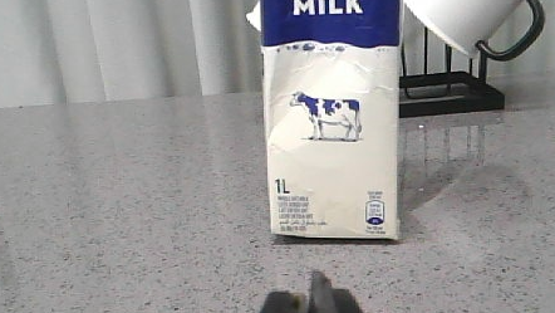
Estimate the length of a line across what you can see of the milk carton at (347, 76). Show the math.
Real size ≈ 7.0 cm
Opposite edges: (264, 76), (397, 76)
Size in the image = 397 - 264 = 133 px
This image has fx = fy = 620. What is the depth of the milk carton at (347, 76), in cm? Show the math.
Depth = focal length * real size / size in the image = 620 * 7.0 / 133 = 32.6 cm
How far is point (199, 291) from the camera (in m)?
0.321
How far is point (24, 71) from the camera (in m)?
0.757
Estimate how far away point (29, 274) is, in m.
0.353
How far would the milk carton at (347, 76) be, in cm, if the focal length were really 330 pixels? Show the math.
Depth = focal length * real size / size in the image = 330 * 7.0 / 133 = 17.4 cm
